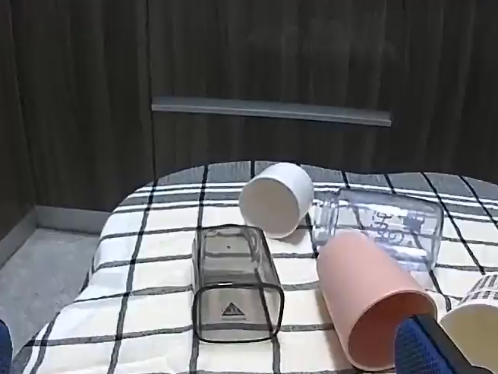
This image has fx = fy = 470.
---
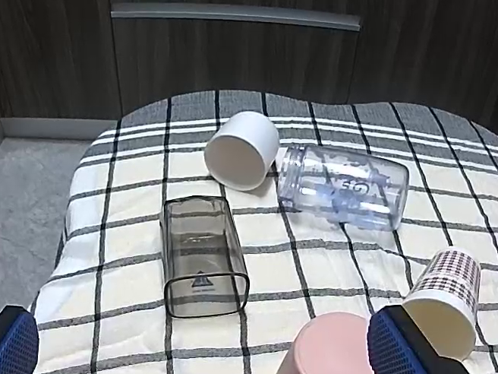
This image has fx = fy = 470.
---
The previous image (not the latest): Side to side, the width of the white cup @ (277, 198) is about 8.0 centimetres.
